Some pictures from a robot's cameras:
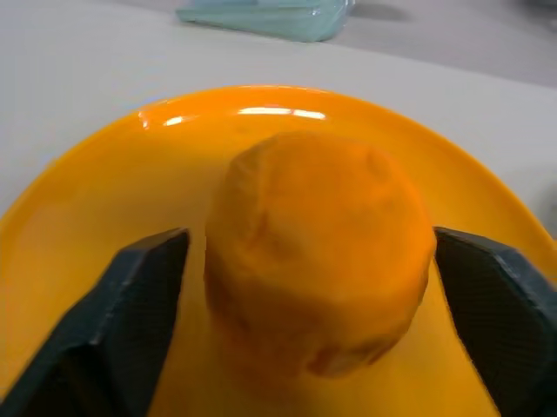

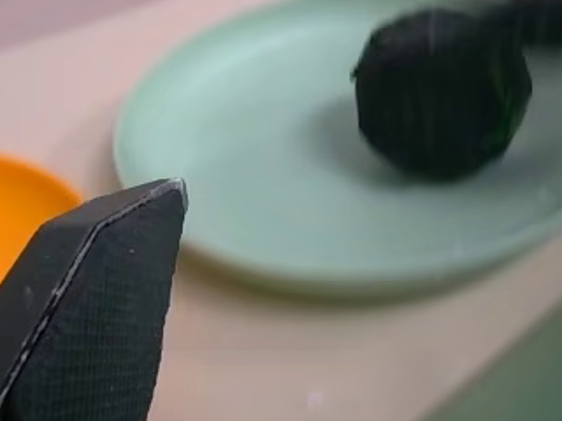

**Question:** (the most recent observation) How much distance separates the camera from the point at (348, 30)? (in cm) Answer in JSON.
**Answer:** {"estimate_cm": 33.1}

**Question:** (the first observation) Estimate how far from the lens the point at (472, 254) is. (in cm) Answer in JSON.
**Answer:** {"estimate_cm": 7.8}

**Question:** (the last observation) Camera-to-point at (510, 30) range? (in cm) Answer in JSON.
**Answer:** {"estimate_cm": 20.1}

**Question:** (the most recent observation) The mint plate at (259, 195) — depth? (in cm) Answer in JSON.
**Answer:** {"estimate_cm": 25.6}

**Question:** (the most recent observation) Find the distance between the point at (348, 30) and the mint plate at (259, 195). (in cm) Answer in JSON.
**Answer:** {"estimate_cm": 11.8}

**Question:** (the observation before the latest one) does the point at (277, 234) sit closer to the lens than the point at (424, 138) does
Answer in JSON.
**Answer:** {"estimate": true}

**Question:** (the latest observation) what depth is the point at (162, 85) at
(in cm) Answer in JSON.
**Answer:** {"estimate_cm": 30.3}

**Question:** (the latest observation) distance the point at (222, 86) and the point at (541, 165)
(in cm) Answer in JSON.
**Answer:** {"estimate_cm": 14.5}

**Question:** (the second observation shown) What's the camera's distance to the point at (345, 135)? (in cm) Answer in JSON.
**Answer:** {"estimate_cm": 27.7}

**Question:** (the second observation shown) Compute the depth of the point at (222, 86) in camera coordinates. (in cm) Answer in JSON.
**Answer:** {"estimate_cm": 31.2}

